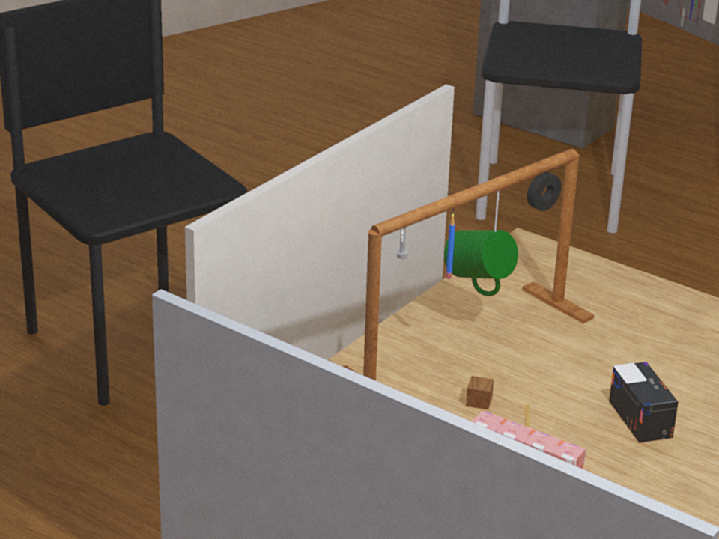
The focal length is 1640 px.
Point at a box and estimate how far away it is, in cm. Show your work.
Position in the image: (643, 402)
Endpoints: (617, 365), (670, 438)
Size in pixels = sqrt((670 - 617)^2 + (438 - 365)^2) = 90 px
Actual size: about 15.3 cm
Distance from the camera = focal length * actual size / size in pixels = 1640 * 15.3 / 90 = 278.8 cm
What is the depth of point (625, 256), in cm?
459.0
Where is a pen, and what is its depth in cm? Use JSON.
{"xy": [450, 248], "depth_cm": 285.6}
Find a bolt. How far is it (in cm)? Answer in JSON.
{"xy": [402, 251], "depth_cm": 277.7}
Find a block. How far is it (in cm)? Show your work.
Position in the image: (479, 392)
Endpoints: (477, 407), (482, 377)
Size in pixels = sqrt((482 - 477)^2 + (407 - 377)^2) = 30 px
Actual size: about 5.2 cm
Distance from the camera = focal length * actual size / size in pixels = 1640 * 5.2 / 30 = 284.3 cm
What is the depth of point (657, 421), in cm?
274.4
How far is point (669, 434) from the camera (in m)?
2.767
